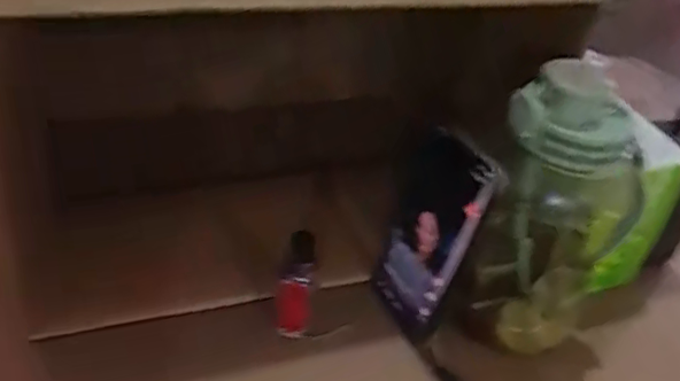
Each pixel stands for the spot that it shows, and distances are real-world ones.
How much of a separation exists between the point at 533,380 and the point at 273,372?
7.58 inches

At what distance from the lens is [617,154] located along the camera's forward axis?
43.2 cm

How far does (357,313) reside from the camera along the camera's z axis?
1.758 ft

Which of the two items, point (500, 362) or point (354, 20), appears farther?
point (354, 20)

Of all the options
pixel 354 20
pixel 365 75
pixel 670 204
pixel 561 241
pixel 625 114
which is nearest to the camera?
pixel 625 114

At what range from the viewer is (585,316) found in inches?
22.49

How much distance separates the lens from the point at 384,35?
656 mm

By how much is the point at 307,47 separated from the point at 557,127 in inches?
12.12

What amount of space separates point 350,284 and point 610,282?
8.85 inches

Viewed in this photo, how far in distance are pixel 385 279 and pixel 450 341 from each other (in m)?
0.071

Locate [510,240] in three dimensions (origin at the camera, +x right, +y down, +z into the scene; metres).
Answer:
(0.131, 0.038, 0.529)

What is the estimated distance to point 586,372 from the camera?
1.714ft

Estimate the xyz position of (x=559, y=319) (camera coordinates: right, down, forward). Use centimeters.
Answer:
(15.8, 9.3, 49.5)

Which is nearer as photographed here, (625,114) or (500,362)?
(625,114)

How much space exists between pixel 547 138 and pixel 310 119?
409mm

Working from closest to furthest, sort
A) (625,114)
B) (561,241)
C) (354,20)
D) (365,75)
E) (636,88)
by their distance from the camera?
(625,114)
(561,241)
(354,20)
(365,75)
(636,88)

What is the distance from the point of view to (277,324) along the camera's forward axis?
53.1 centimetres

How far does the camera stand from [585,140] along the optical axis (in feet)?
1.379

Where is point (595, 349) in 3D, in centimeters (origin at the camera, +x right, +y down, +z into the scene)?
(19.8, 12.4, 53.7)

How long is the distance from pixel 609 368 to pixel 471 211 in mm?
187

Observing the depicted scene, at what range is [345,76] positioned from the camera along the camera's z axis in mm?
733

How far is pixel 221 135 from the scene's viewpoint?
34.40 inches

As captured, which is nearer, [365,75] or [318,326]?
[318,326]
